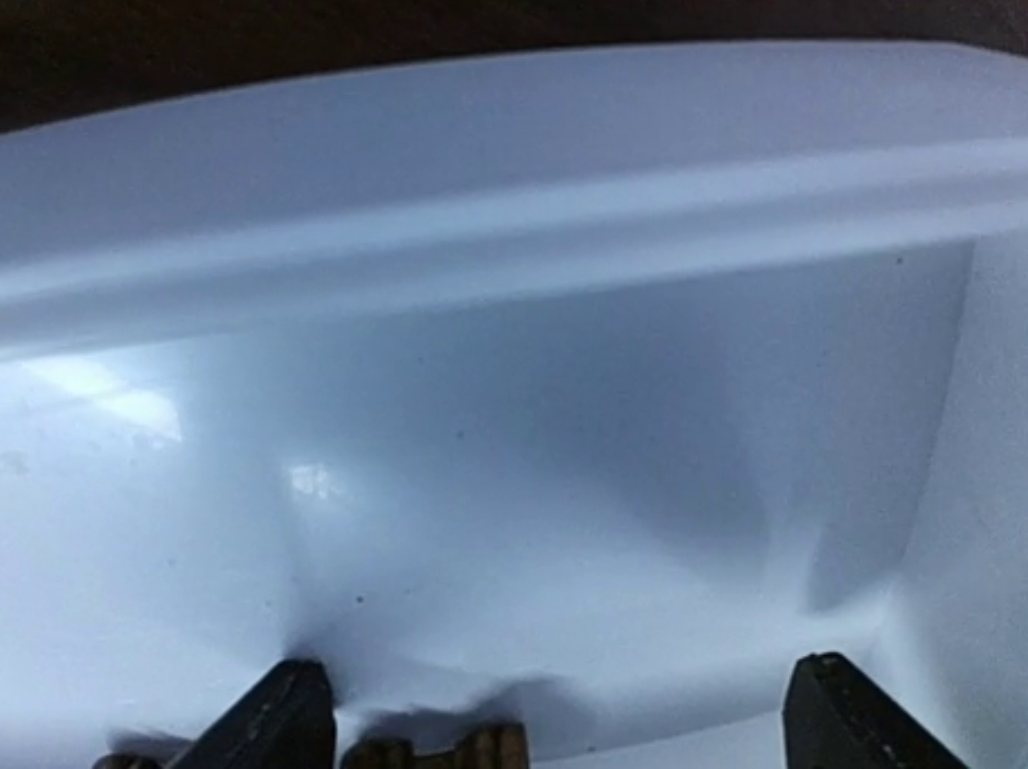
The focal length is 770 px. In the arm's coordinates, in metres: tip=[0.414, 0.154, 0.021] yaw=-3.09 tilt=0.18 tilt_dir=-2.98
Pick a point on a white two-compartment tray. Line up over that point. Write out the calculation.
White two-compartment tray: pixel (561, 392)
Spot straight below the gripper: (553, 674)
Gap right in the image ≈ 0.001 m
Gap up in the image ≈ 0.047 m
Image right, in the arm's axes = (cos(yaw), sin(yaw)) = (cos(-3.09), sin(-3.09)) = (-0.999, -0.052)
Image up, in the arm's axes = (-sin(yaw), cos(yaw)) = (0.052, -0.999)
Move = gap right × image right + gap up × image up = 0.001 × (-0.999, -0.052) + 0.047 × (0.052, -0.999) = (0.001, -0.047) m
New position = tip + move = (0.414, 0.154) + (0.001, -0.047) = (0.415, 0.107) m
Distance to move = √(0.001² + (-0.047)²) = 0.047 m
Lined up before moving (within 0.02 m)? 0.047 ≥ 0.02, so no
